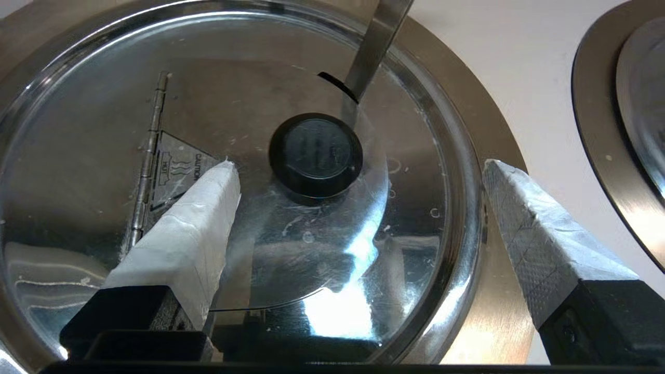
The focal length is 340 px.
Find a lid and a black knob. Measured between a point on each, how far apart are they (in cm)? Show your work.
Lid: pixel (167, 96), depth: about 19.1 cm
Black knob: pixel (315, 154), depth: about 16.2 cm
Offset in the image plane: about 9.3 cm
Depth offset = 19.1 - 16.2 = 2.9 cm
Distance = sqrt(offset in the image plane^2 + depth offset^2) = sqrt(9.3^2 + 2.9^2) = 9.7 cm
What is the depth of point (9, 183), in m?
0.158
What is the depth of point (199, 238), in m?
0.093
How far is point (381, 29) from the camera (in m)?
0.170
